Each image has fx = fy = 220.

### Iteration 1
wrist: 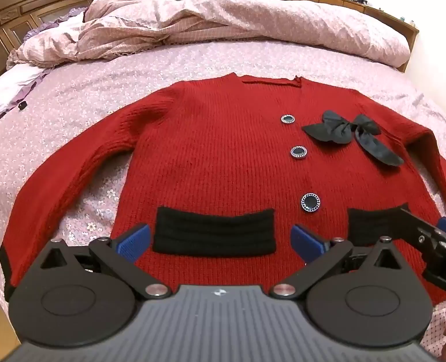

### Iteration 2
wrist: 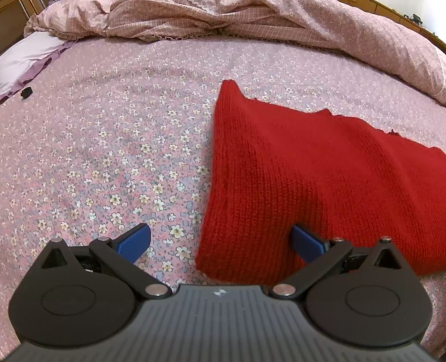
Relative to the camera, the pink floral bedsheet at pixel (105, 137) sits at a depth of 0.23 m.
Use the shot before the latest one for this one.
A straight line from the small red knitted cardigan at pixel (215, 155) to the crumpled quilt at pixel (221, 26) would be 0.56 m long.
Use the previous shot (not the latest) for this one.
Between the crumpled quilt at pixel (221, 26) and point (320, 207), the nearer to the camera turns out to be point (320, 207).
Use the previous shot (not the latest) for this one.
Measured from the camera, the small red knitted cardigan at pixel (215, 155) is 0.26 m away.
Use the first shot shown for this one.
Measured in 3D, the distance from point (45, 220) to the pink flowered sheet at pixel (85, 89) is 0.38 m.
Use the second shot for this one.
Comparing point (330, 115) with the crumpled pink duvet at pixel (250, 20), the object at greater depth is the crumpled pink duvet at pixel (250, 20).
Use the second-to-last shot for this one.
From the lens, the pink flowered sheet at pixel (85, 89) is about 0.41 m away.
